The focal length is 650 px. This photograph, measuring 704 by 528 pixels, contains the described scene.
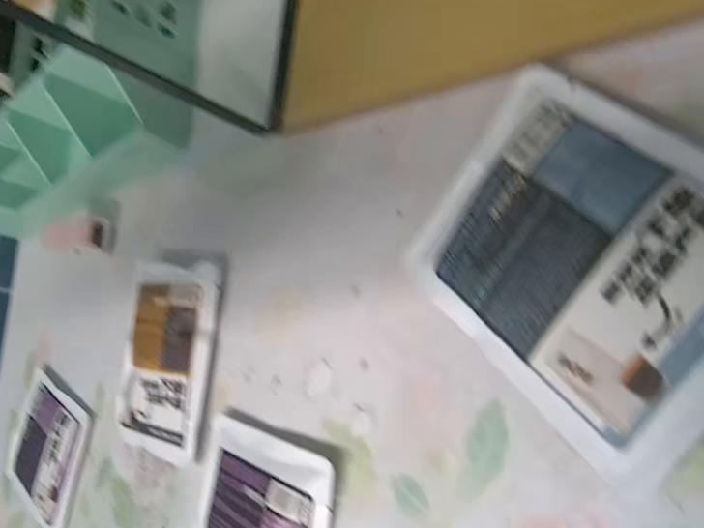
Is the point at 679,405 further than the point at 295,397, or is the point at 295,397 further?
the point at 295,397

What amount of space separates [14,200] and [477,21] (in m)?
0.49

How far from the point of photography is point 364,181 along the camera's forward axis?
0.35 meters

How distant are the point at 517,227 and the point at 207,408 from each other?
22.0 centimetres

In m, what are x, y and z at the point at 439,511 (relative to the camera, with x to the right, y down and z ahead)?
(0.032, 0.094, 0.281)

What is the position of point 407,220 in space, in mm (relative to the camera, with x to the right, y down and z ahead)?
(24, -20, 322)

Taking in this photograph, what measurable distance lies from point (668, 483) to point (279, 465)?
0.18m

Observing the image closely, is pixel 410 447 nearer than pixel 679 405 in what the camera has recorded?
No

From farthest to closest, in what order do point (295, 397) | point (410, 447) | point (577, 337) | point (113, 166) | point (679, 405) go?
point (113, 166) → point (295, 397) → point (410, 447) → point (577, 337) → point (679, 405)

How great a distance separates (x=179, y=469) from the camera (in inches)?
15.95

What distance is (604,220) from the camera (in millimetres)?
253

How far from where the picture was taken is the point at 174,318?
433mm

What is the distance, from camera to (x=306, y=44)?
389 millimetres

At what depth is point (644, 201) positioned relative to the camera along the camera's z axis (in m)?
0.25

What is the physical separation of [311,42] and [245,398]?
0.20m

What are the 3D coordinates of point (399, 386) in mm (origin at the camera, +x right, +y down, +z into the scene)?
(18, 51, 306)

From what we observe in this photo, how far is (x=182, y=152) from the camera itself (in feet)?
1.57

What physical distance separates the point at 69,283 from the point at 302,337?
0.33 metres

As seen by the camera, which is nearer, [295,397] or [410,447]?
[410,447]

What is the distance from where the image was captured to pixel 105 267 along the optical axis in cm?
52.8

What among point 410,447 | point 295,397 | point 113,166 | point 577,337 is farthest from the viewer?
point 113,166

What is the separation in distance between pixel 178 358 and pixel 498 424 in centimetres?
22.6

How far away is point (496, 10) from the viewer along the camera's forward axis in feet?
0.99
